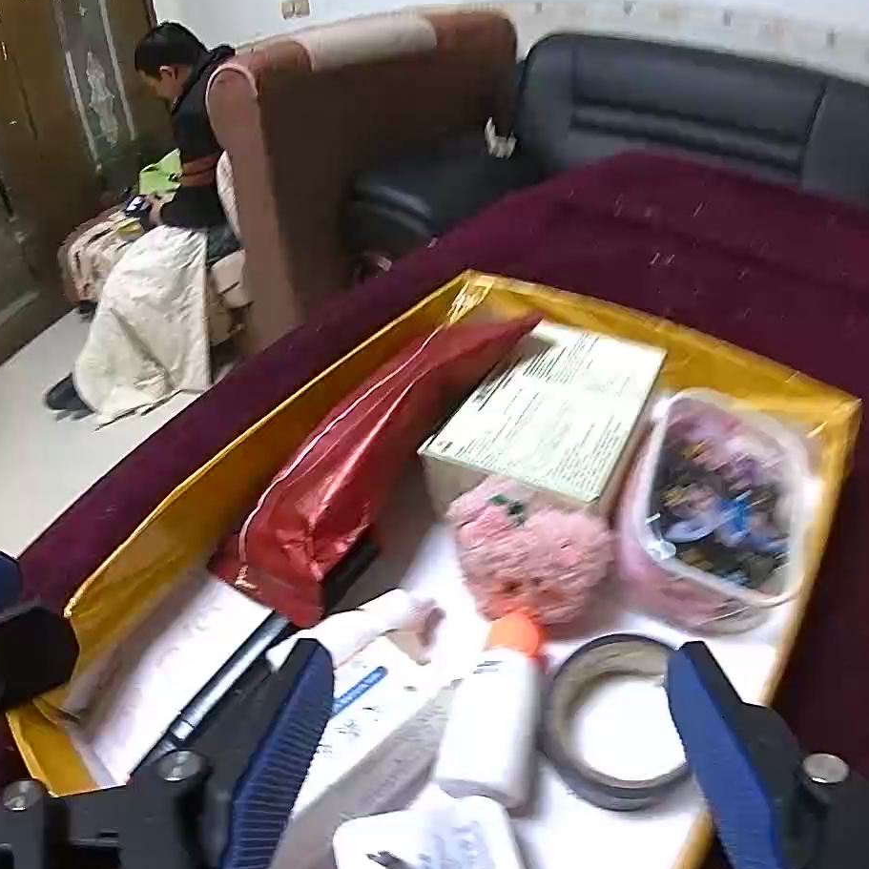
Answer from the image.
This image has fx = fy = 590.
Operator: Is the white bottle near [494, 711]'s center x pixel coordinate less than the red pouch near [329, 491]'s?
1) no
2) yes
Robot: 1) no
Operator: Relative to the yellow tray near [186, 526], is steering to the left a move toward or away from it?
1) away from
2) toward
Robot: 2) toward
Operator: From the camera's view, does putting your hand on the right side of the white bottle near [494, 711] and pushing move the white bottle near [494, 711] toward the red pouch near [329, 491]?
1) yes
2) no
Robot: 1) yes
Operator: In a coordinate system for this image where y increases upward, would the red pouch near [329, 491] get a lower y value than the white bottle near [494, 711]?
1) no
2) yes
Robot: 1) no
